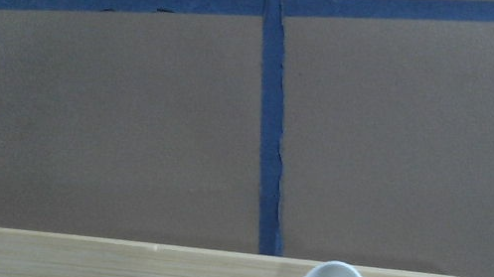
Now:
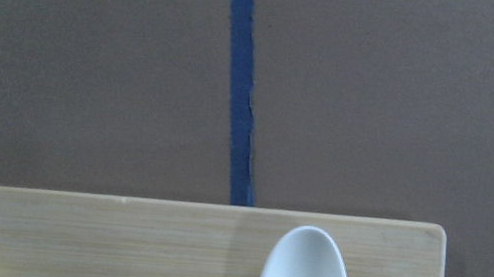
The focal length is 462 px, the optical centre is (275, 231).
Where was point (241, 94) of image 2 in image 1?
[271, 142]
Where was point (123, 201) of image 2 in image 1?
[155, 249]
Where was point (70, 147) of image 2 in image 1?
[101, 191]
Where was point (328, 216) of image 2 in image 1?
[359, 269]
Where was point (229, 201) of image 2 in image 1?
[258, 248]
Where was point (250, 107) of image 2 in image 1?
[281, 155]
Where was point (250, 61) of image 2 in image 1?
[282, 108]
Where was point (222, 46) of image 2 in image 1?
[253, 93]
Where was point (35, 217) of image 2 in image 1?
[66, 264]
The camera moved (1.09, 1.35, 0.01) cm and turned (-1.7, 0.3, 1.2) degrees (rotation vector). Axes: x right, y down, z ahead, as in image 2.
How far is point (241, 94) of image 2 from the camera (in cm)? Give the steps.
Match in image 1: (271, 142)
Lens distortion: small
Corrected for the turn = (271, 142) rotated by (1.7, -0.3, -1.2) degrees = (267, 128)
Shift in y = 128 - 94 = 34 px
Pixels from centre = 128 - 231 = -103 px
Depth = (focal length * move down - pixels from centre * move ahead) / shift = (462 * 1.35 - (-103) * 0.01) / 34 = (623.7 - (-1.03)) / 34 = 624.73 / 34 = 18.4 cm
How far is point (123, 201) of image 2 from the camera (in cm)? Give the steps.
Match in image 1: (155, 249)
Lens distortion: small
Corrected for the turn = (155, 249) rotated by (1.7, -0.3, -1.2) degrees = (153, 238)
Shift in y = 238 - 201 = 37 px
Pixels from centre = 238 - 231 = 7 px
Depth = (focal length * move down - pixels from centre * move ahead) / shift = (462 * 1.35 - 7 * 0.01) / 37 = (623.7 - 0.07) / 37 = 623.63 / 37 = 16.9 cm
